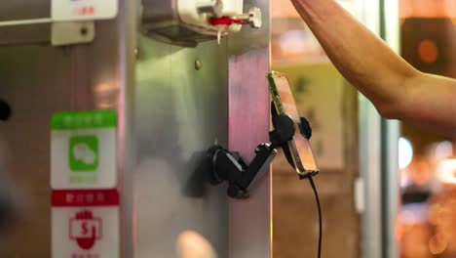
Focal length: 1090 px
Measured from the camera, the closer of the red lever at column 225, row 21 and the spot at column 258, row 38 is the red lever at column 225, row 21.
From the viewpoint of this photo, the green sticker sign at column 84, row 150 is 4.8 feet away.
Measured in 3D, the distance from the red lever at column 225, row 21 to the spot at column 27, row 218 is 1.3 feet.
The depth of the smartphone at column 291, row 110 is 5.3 feet.
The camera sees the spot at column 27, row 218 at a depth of 4.9 feet.
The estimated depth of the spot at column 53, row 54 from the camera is 4.9 feet.
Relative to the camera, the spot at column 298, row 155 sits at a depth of 5.2 feet.
